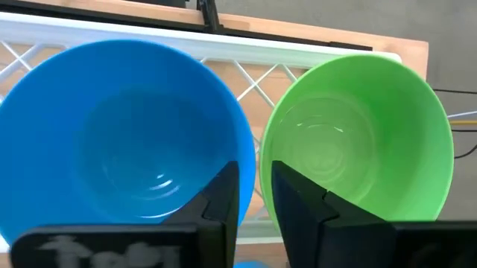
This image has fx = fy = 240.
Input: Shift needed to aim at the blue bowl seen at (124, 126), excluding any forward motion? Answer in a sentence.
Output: I'd say 7.8 centimetres left and 0.8 centimetres up.
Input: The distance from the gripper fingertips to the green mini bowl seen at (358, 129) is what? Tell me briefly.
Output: Approximately 9.6 centimetres.
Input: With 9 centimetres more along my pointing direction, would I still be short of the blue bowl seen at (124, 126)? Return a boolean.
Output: false
